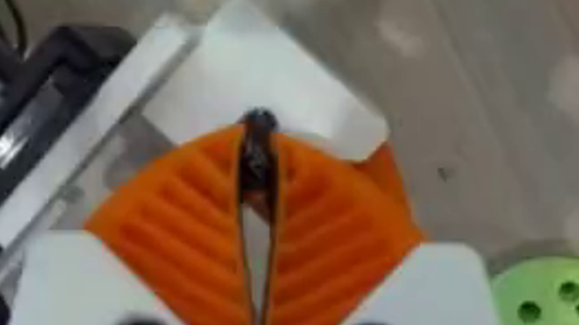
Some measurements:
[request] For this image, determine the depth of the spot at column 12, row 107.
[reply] Approximately 19.3 cm
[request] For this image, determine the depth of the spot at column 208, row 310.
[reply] Approximately 12.9 cm
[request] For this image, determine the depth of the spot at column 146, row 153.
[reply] Approximately 20.9 cm
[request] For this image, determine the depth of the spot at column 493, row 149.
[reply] Approximately 36.9 cm
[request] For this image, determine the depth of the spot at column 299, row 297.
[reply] Approximately 13.5 cm
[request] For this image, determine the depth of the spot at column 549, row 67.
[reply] Approximately 35.8 cm
